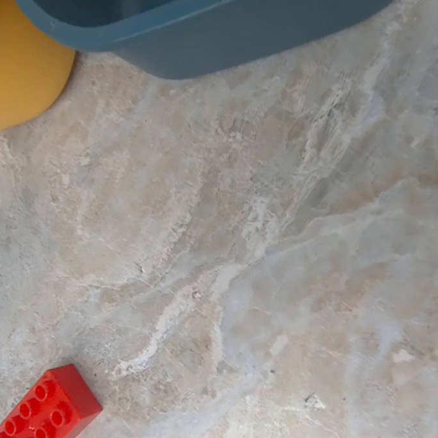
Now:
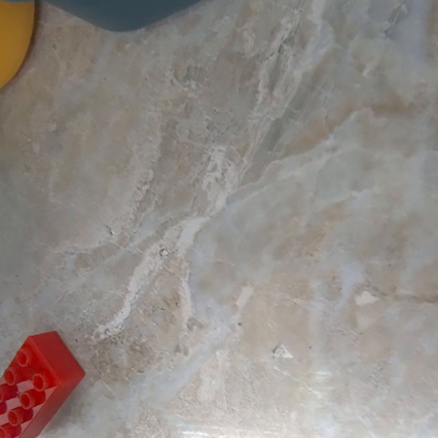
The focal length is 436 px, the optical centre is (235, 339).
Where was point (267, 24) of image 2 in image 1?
[318, 88]
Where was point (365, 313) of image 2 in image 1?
[401, 370]
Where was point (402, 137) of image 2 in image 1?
out of view
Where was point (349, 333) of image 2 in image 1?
[384, 388]
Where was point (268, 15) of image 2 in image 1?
[319, 80]
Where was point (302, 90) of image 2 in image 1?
[350, 154]
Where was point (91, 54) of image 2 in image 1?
[132, 95]
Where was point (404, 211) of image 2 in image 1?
out of view
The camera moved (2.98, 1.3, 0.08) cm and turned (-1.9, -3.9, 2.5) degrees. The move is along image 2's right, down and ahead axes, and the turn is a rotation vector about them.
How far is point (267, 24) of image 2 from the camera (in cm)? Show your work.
Same point in image 1: (318, 88)
Lens distortion: small, but non-square pixels can throw off triangulation
Estimated depth: about 17.5 cm
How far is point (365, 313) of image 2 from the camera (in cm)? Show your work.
Same point in image 1: (401, 370)
Lens distortion: small
Without the rotation = (401, 370) rotated by (1.9, 3.9, -2.5) degrees = (437, 348)
Parallax in x = 437 - 365 = 72 px
Pixels from centre = 437 - 235 = 202 px
Depth = (focal length * move right - pixels from centre * move ahead) / parallax = (436 * 2.98 - 202 * 0.08) / 72 = (1299.28 - 16.16) / 72 = 1283.12 / 72 = 17.8 cm
